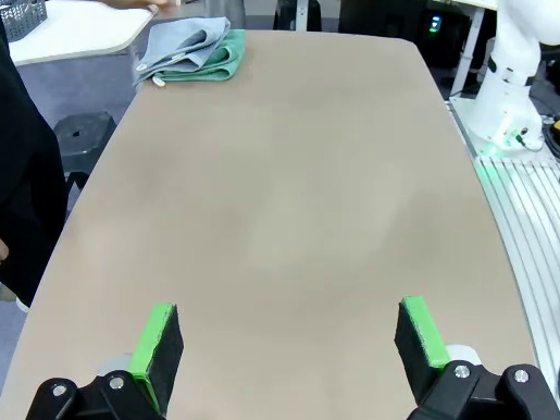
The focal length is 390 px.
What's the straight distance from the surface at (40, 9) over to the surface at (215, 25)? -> 32.1 in.
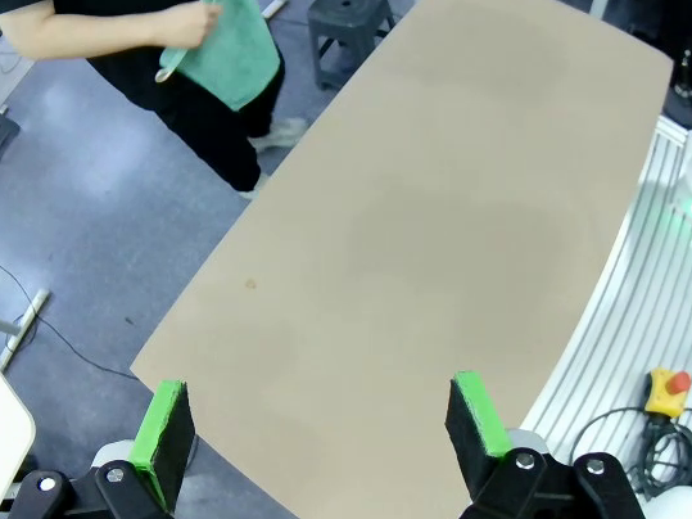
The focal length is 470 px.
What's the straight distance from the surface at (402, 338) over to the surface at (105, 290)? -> 63.8 in.
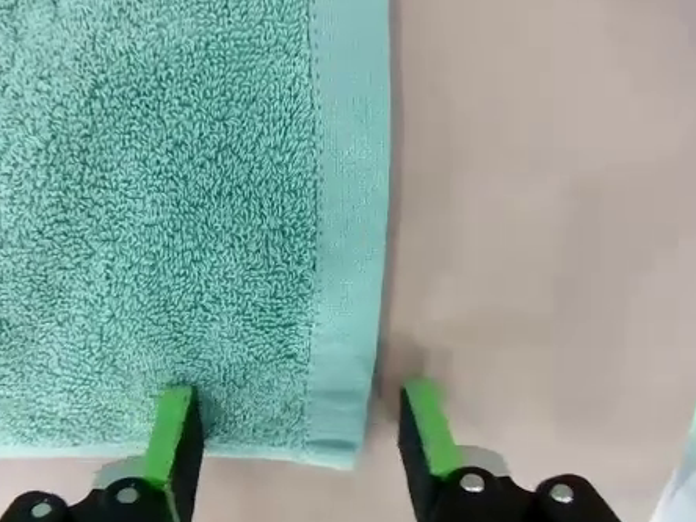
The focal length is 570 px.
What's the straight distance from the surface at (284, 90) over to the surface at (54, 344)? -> 3.6 in.
